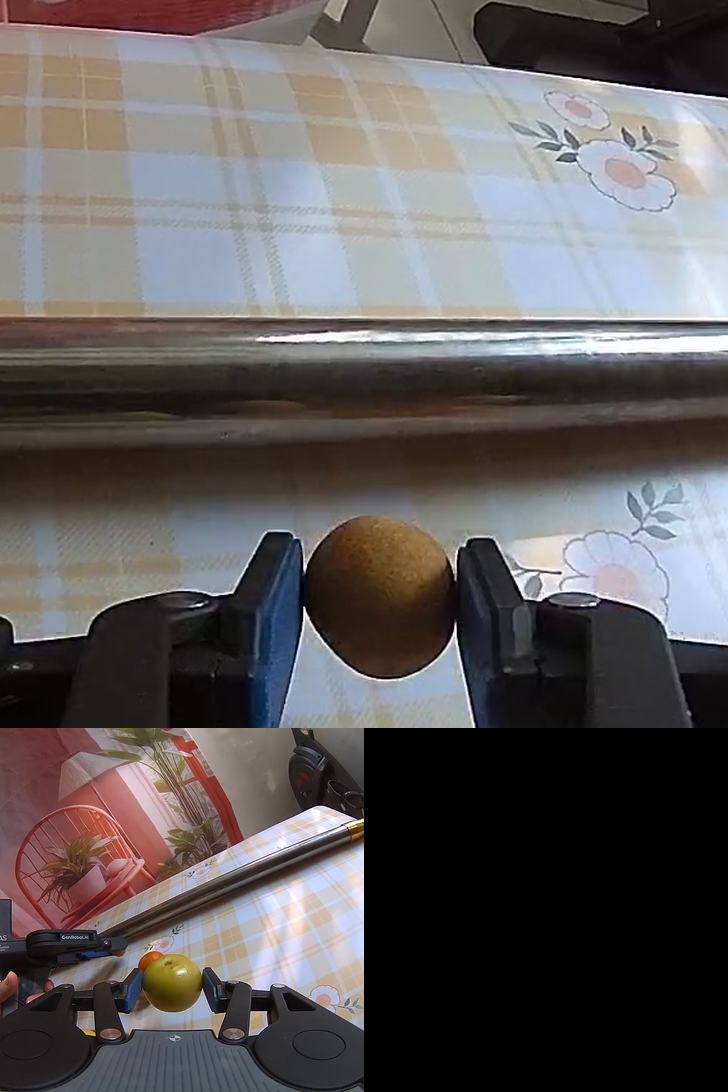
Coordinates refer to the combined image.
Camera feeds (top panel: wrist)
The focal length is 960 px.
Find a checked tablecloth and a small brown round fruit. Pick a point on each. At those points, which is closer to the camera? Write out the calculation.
Checked tablecloth: pixel (137, 132), depth ≈ 25.1 cm
Small brown round fruit: pixel (380, 595), depth ≈ 12.7 cm
Comparison: 12.7 < 25.1
Answer: small brown round fruit
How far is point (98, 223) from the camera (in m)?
0.226
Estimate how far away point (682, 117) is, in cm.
35.8
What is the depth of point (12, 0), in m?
0.565
